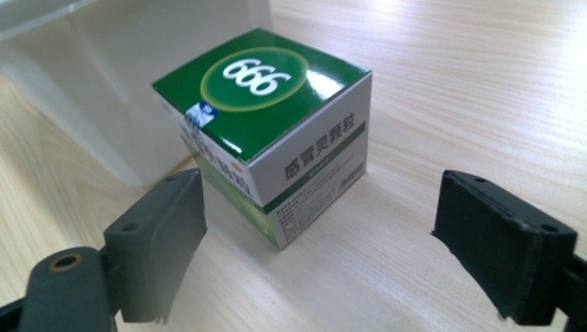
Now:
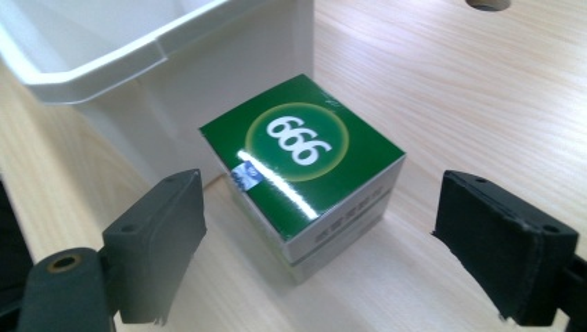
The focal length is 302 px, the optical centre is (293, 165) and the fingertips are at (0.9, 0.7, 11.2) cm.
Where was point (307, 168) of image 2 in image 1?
[266, 97]
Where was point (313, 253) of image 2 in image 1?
[288, 198]
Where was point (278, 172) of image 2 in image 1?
[235, 105]
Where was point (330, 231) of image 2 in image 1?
[302, 165]
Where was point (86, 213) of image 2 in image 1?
[45, 217]
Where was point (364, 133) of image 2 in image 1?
[325, 61]
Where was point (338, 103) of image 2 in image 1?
[295, 42]
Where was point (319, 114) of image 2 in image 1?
[276, 53]
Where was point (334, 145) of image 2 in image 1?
[294, 74]
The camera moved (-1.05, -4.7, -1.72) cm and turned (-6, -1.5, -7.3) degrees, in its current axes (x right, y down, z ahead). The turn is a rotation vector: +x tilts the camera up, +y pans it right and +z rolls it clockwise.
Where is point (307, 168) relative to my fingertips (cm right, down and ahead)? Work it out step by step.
Same point in image 1: (266, 97)
Lens distortion: small
Without the rotation = (266, 97) rotated by (6, 1.5, 7.3) degrees = (284, 61)
Disparity in y = 61 - 168 = -107 px
Pixels from centre = 61 - 165 = -104 px
Depth = (focal length * move down - pixels from centre * move ahead) / disparity = (302 * (-4.7) - (-104) * (-1.72)) / (-107) = (-1419.4 - 178.88) / (-107) = -1598.28 / (-107) = 14.9 cm
Right of the camera = (x - centre x) * depth / focal length = (307 - 293) * 14.9 / 302 = 0.7 cm
Down from the camera = (y - centre y) * depth / focal length = (168 - 165) * 14.9 / 302 = 0.1 cm
From the fingertips = (right, down, depth) - fingertips = (0.7, 0.1, 14.9) - (0.9, 0.7, 11.2) = (-0.2, -0.6, 3.7) cm
Would the fingertips close on that exact spot? no
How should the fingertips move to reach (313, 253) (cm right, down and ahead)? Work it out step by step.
Same point in image 1: (288, 198)
Lens distortion: small
Without the rotation = (288, 198) rotated by (6, 1.5, 7.3) degrees = (294, 166)
Disparity in y = 166 - 253 = -87 px
Pixels from centre = 166 - 165 = 1 px
Depth = (focal length * move down - pixels from centre * move ahead) / disparity = (302 * (-4.7) - 1 * (-1.72)) / (-87) = (-1419.4 - (-1.72)) / (-87) = -1417.68 / (-87) = 16.3 cm
Right of the camera = (x - centre x) * depth / focal length = (313 - 293) * 16.3 / 302 = 1.1 cm
Down from the camera = (y - centre y) * depth / focal length = (253 - 165) * 16.3 / 302 = 4.7 cm
From the fingertips = (right, down, depth) - fingertips = (1.1, 4.7, 16.3) - (0.9, 0.7, 11.2) = (0.2, 4.0, 5.1) cm
Would the fingertips close on that exact spot? no
